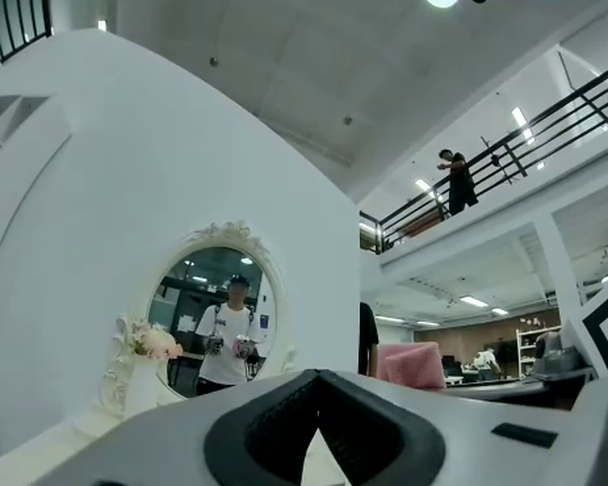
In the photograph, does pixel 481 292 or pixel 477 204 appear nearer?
pixel 477 204

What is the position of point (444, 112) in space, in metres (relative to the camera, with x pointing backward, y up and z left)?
(-2.803, 2.443, -2.447)

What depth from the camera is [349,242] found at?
1.066m

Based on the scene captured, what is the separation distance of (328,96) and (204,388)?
485.6 cm

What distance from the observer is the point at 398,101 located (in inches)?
133.81

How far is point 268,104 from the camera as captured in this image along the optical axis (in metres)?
4.111

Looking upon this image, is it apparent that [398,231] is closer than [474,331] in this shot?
Yes

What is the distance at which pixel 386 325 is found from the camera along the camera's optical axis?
5.113 m

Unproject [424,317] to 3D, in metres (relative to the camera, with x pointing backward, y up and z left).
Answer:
(-5.321, -2.277, -3.843)

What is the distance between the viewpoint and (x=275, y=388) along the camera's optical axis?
0.254ft

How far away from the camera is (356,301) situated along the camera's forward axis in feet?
2.986

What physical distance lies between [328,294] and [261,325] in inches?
12.68

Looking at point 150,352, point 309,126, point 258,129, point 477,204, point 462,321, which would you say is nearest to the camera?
point 150,352

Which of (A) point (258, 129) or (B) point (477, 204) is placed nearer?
(A) point (258, 129)

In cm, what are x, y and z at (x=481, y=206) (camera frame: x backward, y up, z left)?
(-176.8, 47.6, -197.9)

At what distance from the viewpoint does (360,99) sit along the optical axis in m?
3.604

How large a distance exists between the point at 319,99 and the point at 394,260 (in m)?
3.640

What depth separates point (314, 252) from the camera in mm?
906

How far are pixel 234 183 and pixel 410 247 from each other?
8.917ft

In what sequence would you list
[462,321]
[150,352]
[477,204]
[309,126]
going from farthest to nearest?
[462,321]
[309,126]
[477,204]
[150,352]

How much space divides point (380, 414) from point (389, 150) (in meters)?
4.737

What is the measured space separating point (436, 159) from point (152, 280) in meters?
5.157

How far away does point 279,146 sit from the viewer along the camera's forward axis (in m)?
1.118
